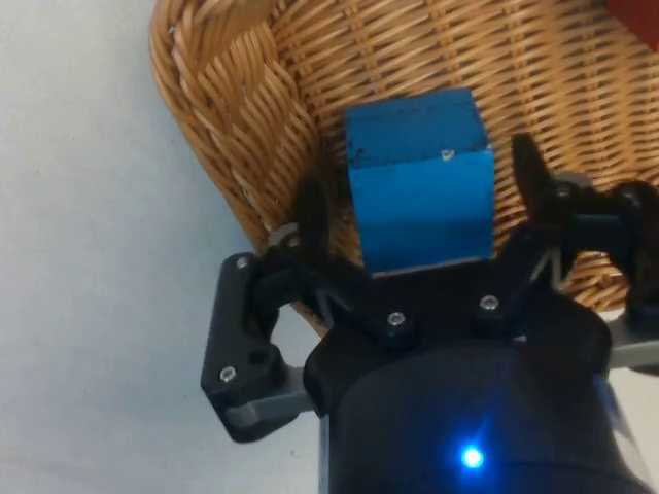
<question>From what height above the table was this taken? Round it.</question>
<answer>It's 0.25 m up.</answer>
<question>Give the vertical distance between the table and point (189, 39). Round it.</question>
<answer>It's 0.07 m up.</answer>
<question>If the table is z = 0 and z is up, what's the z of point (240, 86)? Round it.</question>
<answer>Its height is 0.04 m.</answer>
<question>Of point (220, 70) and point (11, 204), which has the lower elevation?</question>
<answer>It's point (11, 204).</answer>
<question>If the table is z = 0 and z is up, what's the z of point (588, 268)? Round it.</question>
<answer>It's 0.05 m up.</answer>
